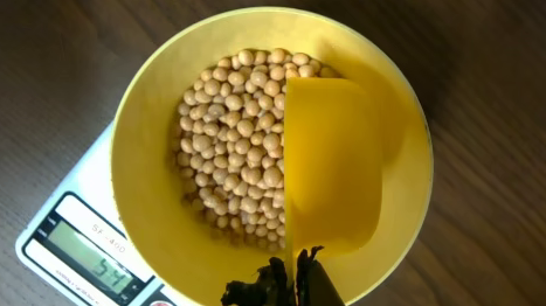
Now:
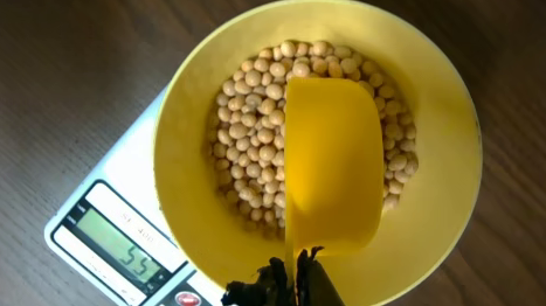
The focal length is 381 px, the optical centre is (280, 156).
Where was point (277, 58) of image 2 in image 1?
[236, 67]
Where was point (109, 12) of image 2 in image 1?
[75, 25]
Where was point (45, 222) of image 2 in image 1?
[16, 236]
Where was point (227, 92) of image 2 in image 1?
[188, 102]
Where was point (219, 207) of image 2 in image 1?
[185, 215]
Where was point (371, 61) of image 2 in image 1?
[328, 67]
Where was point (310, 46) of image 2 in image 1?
[268, 54]
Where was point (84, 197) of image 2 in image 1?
[54, 210]
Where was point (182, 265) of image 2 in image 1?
[155, 275]
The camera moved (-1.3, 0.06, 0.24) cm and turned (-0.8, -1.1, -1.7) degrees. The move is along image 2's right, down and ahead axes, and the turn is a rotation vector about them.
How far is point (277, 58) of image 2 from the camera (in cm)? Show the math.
In image 1: (236, 67)
Lens distortion: small
With the camera's turn undone = (236, 67) rotated by (0.8, 1.1, 1.7) degrees = (246, 60)
Shift in x = 246 - 277 = -31 px
Pixels from centre = 246 - 280 = -34 px
Depth = (focal length * move right - pixels from centre * move ahead) / shift = (381 * (-1.3) - (-34) * 0.24) / (-31) = (-495.3 - (-8.16)) / (-31) = -487.14 / (-31) = 15.7 cm
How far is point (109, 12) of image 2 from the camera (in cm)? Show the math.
In image 1: (75, 25)
Lens distortion: small
With the camera's turn undone = (75, 25) rotated by (0.8, 1.1, 1.7) degrees = (87, 14)
Shift in x = 87 - 109 = -22 px
Pixels from centre = 87 - 280 = -193 px
Depth = (focal length * move right - pixels from centre * move ahead) / shift = (381 * (-1.3) - (-193) * 0.24) / (-22) = (-495.3 - (-46.32)) / (-22) = -448.98 / (-22) = 20.4 cm
